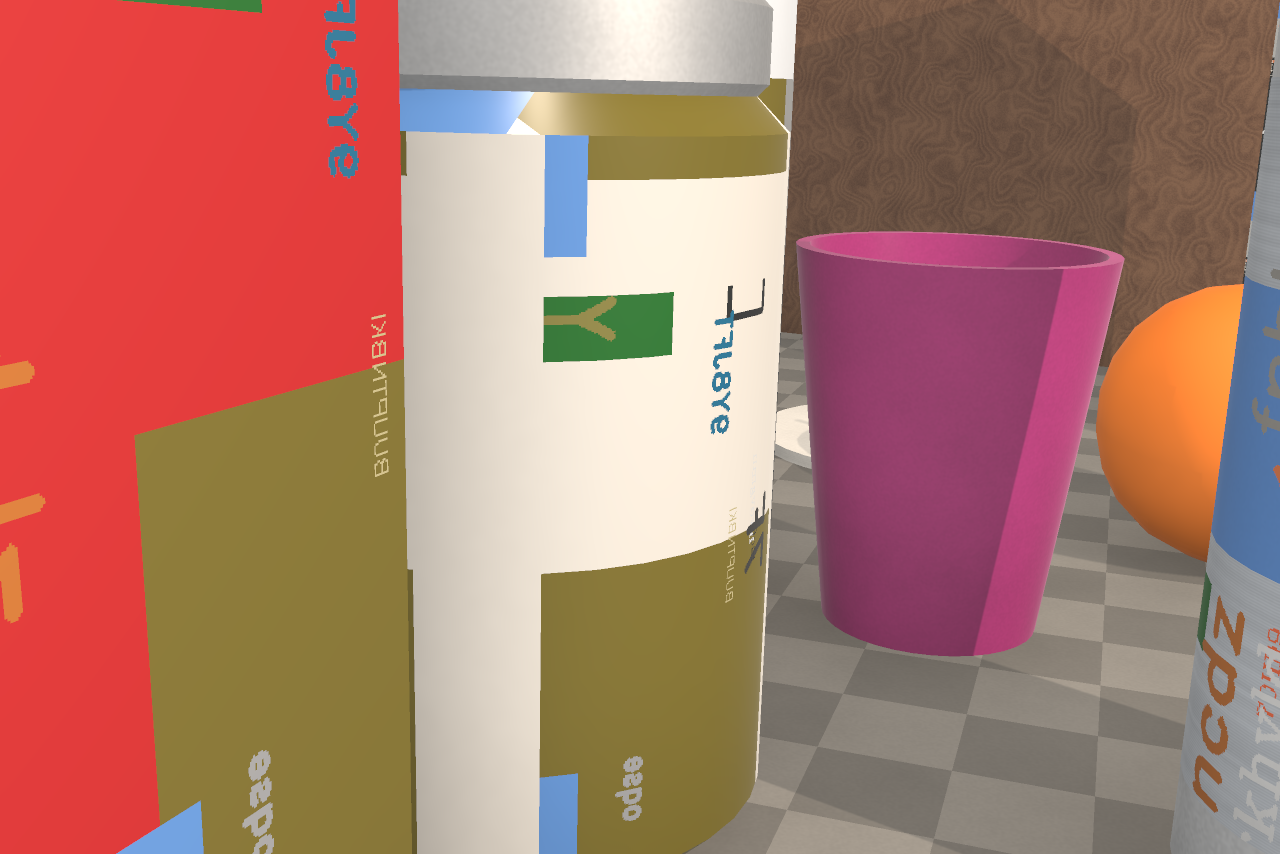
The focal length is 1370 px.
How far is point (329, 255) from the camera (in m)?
0.134
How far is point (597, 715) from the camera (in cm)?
19.4
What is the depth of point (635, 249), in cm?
18.0
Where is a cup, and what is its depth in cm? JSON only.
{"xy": [945, 426], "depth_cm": 28.2}
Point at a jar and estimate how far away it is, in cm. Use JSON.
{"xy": [587, 416], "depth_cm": 18.3}
